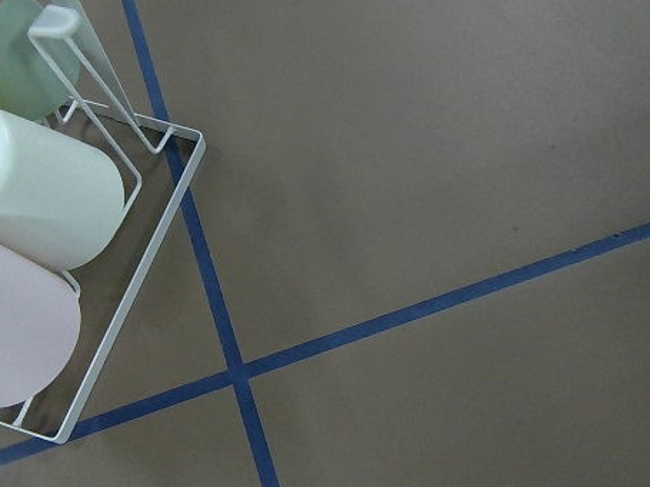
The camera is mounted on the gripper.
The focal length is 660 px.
**Question:** Which is closer to the camera if you compare the spot at pixel x=113, y=53 and the spot at pixel x=99, y=272? Tell me briefly.
**Answer:** Going with the spot at pixel x=99, y=272.

**Question:** Are the camera and the spot at pixel x=377, y=152 separated by more than 100 cm? Yes or no?
**Answer:** no

**Question:** Find the distance between the spot at pixel x=103, y=156 and the spot at pixel x=377, y=152. Tell me briefly.
**Answer:** My estimate is 19.7 cm.

